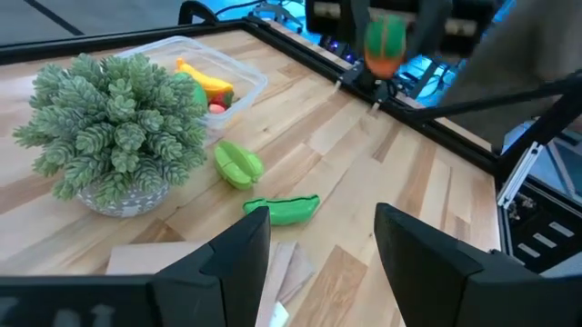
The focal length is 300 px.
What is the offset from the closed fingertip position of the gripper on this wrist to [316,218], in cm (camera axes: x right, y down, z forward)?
(1.8, 4.9, 27.6)

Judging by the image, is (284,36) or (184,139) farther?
(284,36)

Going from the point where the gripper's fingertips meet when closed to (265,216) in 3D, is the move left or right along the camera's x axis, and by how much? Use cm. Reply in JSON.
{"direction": "left", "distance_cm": 1.9}

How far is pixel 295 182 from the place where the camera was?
16.61 inches

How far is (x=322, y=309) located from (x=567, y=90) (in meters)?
0.600

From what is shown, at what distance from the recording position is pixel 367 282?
341mm

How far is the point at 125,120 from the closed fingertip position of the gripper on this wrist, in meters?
0.192

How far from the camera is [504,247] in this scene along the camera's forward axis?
48.0cm

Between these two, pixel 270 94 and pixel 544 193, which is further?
pixel 544 193

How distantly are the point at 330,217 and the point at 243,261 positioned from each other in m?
0.333

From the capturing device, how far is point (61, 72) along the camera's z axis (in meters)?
0.243

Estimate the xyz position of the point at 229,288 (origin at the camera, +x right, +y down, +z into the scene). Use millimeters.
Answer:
(-14, 26, 63)

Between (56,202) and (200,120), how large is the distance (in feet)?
0.535

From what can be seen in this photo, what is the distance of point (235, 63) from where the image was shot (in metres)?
0.481

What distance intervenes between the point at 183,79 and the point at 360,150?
0.358m

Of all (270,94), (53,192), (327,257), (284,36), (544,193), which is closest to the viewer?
(53,192)

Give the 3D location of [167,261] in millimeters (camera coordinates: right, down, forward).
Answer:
(-109, 82, 254)

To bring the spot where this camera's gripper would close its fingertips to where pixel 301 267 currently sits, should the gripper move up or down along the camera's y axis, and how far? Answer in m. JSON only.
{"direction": "down", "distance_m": 0.087}

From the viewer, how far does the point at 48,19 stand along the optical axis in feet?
6.616

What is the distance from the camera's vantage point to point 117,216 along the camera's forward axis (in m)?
0.285

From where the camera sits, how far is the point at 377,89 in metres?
0.721

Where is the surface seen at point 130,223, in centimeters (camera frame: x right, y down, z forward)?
(-16.4, 5.7, 29.3)

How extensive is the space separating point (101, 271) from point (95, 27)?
256.8 centimetres

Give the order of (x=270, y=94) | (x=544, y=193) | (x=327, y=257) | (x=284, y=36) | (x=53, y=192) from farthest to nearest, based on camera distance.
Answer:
(x=284, y=36), (x=544, y=193), (x=270, y=94), (x=327, y=257), (x=53, y=192)

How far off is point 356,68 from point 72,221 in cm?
69.9

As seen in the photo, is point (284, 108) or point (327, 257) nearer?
point (327, 257)

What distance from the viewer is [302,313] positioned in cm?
28.6
